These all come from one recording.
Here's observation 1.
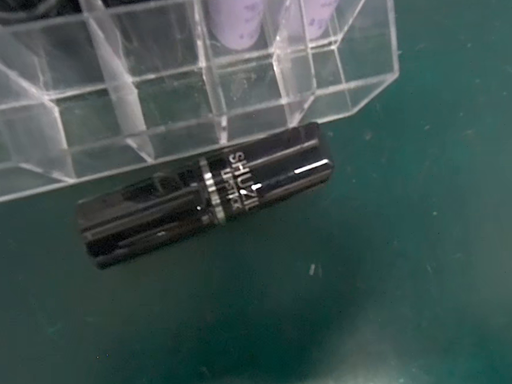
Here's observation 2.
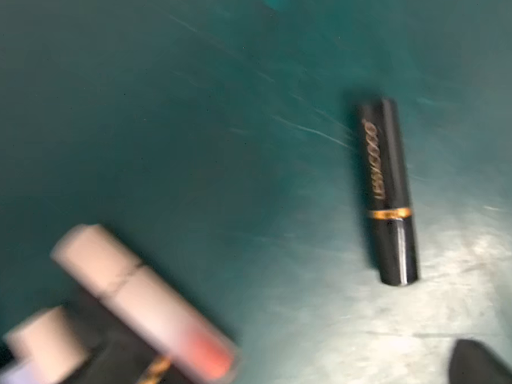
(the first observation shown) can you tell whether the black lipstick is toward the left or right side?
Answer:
Left.
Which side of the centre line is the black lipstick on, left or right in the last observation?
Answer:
Right.
